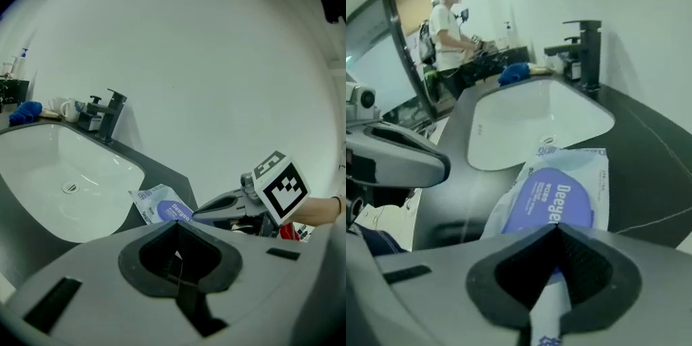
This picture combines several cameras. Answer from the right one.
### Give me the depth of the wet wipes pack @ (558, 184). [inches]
About 5.4 in

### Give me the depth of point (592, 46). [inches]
About 8.7 in

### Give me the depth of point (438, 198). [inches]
About 8.3 in

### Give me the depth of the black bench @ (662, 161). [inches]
About 5.2 in

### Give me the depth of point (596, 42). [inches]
About 8.4 in

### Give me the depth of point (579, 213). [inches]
About 4.7 in

